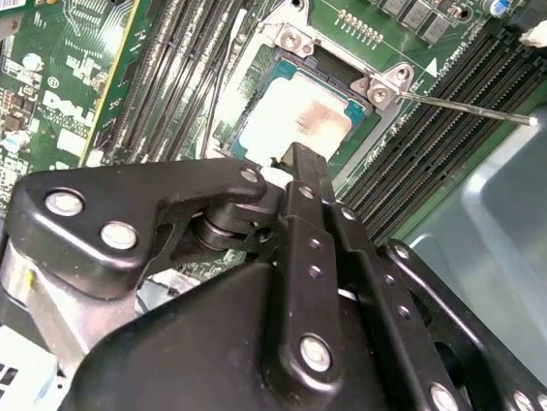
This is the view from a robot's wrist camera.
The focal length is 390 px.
**Question:** From this vantage point, how far off is the point at [367, 268]? Answer in cm. Round it. Leave out the unit.
**Answer:** 10

**Question:** Depth of the point at [16, 290] from the viewer? Answer in cm. Round it. Leave out the unit.
**Answer:** 7

**Question:** how far away is the point at [111, 235] from the camera in this shot
Answer in cm. Round it. Leave out the unit.
**Answer:** 7

